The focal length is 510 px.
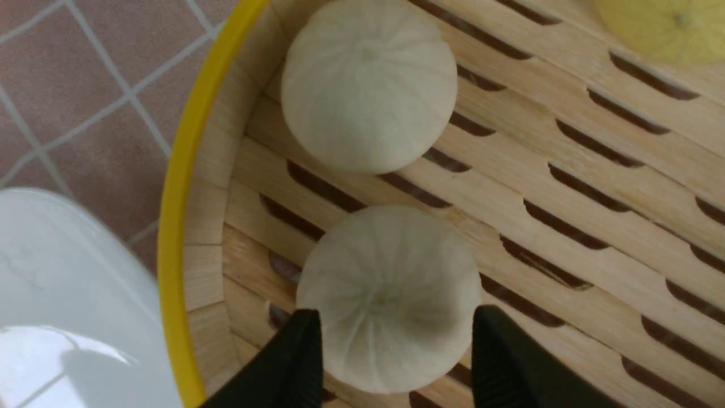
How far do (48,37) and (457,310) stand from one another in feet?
0.657

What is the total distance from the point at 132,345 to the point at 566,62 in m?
0.186

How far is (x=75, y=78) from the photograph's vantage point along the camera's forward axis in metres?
0.210

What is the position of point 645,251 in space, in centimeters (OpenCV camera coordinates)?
(8.9, 1.3, 16.9)

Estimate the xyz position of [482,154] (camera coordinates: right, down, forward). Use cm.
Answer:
(3.7, -2.0, 17.4)

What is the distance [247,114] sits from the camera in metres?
0.164

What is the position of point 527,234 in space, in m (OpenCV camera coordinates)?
(0.051, 0.007, 0.171)

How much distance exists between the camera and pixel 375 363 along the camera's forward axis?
133 millimetres

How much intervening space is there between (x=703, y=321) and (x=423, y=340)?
9.9 centimetres

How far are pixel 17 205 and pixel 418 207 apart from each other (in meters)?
0.143

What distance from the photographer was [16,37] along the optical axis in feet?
0.700

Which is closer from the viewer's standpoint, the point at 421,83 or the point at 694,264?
the point at 421,83

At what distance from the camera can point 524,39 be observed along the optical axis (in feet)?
0.578

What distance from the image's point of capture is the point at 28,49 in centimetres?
21.2

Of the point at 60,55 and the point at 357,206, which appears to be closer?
the point at 357,206

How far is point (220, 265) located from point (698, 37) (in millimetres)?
159

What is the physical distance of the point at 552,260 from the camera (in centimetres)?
17.0

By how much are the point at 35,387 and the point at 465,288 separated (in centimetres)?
16.9

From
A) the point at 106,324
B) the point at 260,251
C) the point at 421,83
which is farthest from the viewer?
the point at 106,324

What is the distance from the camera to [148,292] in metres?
0.184

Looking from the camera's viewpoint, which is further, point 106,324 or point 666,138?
point 106,324

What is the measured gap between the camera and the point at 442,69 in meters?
0.150

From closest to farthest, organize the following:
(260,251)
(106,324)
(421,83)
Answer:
(421,83) → (260,251) → (106,324)
